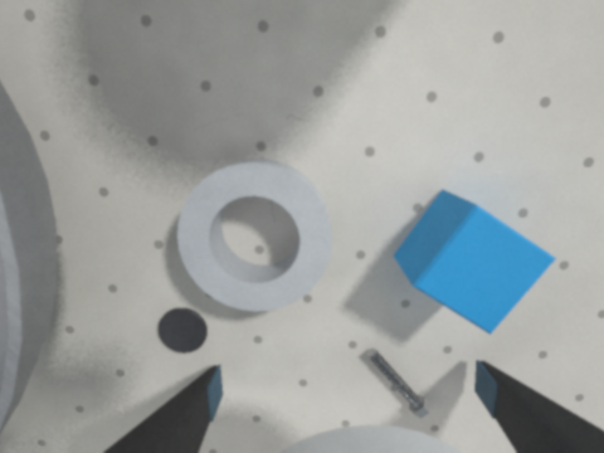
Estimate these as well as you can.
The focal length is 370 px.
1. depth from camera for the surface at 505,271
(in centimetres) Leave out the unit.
11.6
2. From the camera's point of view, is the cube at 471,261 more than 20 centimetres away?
No
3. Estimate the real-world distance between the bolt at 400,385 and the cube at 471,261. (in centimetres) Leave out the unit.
7.2
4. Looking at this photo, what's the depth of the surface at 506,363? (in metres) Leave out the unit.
0.160
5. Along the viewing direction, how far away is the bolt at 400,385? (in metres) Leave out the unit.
0.157
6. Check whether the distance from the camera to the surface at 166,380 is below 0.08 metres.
No
